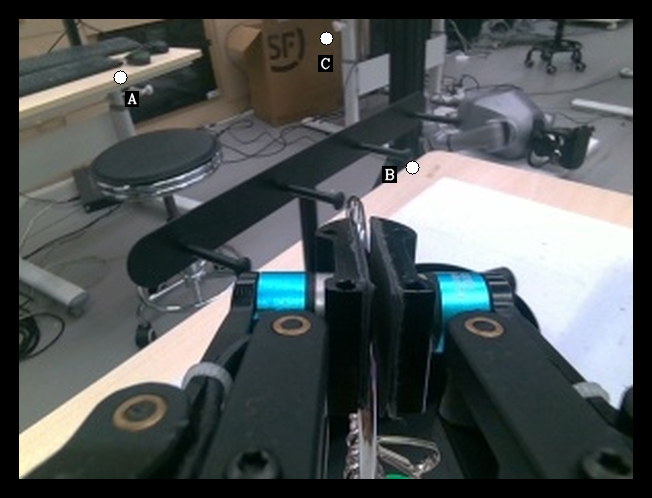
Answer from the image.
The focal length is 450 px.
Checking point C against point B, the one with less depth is point B.
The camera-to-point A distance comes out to 4 ft.
